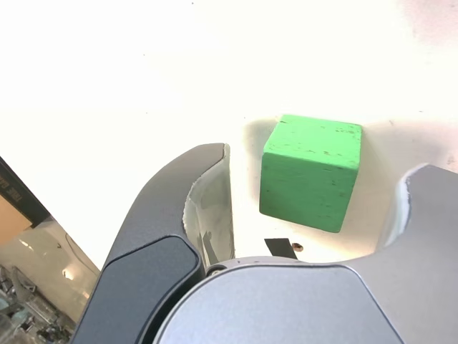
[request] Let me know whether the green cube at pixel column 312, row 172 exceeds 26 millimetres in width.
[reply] yes
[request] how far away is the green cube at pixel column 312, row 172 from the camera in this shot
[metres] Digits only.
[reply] 0.119
